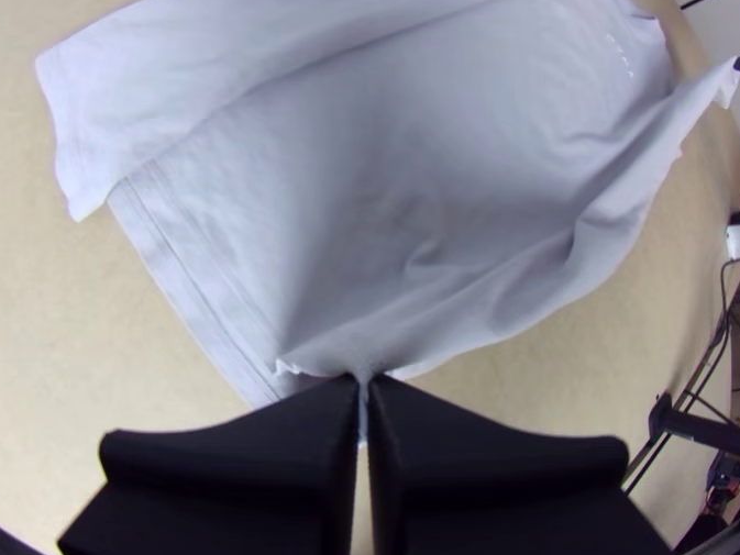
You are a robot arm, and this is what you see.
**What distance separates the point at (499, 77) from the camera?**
Roughly 10 inches.

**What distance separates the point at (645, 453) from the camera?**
Roughly 12 inches.

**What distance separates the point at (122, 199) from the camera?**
Roughly 7 inches.

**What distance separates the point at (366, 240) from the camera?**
Roughly 9 inches.

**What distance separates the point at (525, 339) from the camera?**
Roughly 10 inches.

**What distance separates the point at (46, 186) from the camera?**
Roughly 7 inches.

